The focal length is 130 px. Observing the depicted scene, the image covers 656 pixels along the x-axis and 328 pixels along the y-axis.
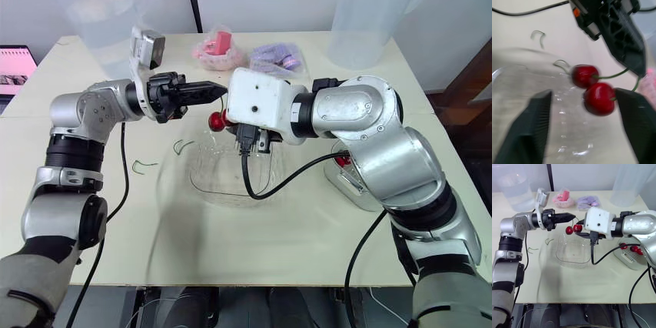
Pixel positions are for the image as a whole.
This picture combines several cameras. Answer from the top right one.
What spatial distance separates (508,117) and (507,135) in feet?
0.636

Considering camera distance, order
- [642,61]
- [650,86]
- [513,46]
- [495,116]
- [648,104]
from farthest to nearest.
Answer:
[650,86], [513,46], [495,116], [642,61], [648,104]

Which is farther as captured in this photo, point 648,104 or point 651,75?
point 651,75

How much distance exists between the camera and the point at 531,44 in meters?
0.327

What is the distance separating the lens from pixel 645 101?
7.3 centimetres

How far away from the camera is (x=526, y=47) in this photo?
31.6 centimetres

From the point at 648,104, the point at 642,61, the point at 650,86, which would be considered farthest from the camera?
the point at 650,86

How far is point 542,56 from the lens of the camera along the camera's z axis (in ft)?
1.072

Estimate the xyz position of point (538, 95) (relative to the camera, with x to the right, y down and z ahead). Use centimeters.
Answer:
(-2.3, 0.8, 8.6)

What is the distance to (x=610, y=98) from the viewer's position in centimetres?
10.3

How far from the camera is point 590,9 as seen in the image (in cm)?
11.7

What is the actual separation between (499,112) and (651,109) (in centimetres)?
23.7

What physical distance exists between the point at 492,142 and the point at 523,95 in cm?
9.3

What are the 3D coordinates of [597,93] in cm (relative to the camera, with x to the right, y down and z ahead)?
(1.7, 0.8, 10.1)

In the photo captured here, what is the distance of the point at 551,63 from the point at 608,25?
9.14 inches

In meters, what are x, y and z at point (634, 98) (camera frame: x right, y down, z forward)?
(0.034, 0.009, 0.077)

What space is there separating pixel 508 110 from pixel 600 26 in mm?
209

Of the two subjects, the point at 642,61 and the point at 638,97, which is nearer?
the point at 638,97

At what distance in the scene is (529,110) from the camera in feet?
0.228

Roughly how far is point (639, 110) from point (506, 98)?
0.779 feet

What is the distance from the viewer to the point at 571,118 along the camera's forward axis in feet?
0.945

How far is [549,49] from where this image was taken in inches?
13.65

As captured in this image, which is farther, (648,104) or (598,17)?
(598,17)
